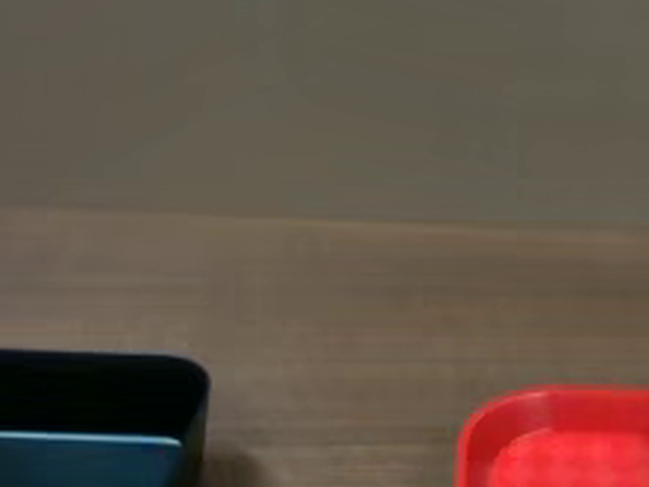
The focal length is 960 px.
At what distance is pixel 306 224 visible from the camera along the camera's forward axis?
2.042ft

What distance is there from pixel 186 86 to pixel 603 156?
0.258 meters

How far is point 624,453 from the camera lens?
38.6 centimetres

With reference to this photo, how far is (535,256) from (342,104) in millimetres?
150

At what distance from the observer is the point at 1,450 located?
0.410 m

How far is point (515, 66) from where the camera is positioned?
575 millimetres

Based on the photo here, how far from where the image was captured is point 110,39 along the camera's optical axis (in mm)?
605

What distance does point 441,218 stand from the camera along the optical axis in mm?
623

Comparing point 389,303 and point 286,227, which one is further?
point 286,227

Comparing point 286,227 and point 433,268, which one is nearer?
point 433,268

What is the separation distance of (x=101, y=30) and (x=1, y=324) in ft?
0.617

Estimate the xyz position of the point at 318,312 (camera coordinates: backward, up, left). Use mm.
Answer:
(-517, -37, 1)

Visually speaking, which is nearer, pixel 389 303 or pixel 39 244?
pixel 389 303

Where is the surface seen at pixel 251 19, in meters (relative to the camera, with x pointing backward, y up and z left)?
(-0.587, 0.129, 0.039)

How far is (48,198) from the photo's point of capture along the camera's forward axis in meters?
0.655

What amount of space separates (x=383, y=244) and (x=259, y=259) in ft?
0.246

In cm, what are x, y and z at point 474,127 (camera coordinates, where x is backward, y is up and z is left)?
(-59.5, 7.2, -9.4)

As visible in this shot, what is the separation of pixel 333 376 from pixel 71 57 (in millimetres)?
274

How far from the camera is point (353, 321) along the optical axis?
506mm

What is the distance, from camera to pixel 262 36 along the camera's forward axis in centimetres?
59.1

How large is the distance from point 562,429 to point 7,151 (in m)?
0.405
